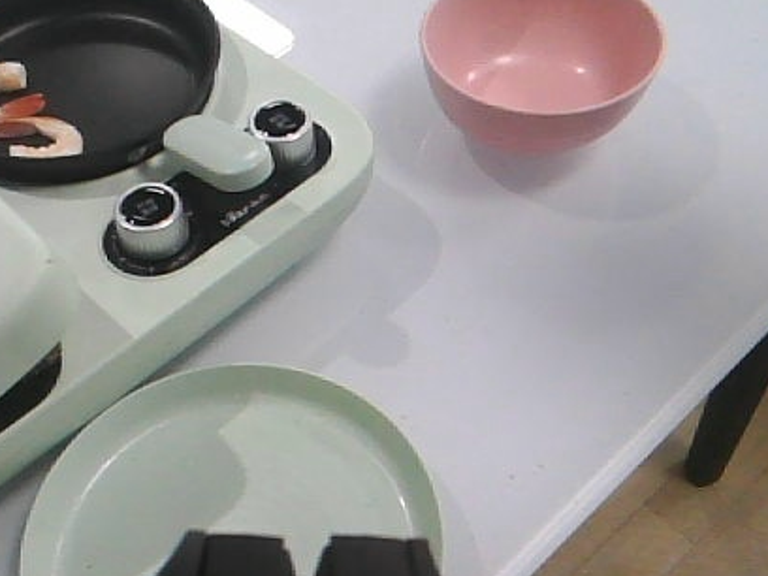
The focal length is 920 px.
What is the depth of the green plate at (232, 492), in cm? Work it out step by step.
Real span ≈ 17.8 cm
Opposite edges: (21, 546), (412, 448)
Apparent span = √((412 − 21)² + (546 − 448)²) = 403 px
Depth = focal length × real span / apparent span = 920 × 17.8 / 403 = 40.6 cm
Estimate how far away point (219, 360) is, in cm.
47.7
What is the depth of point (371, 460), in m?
0.432
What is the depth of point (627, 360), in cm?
46.6
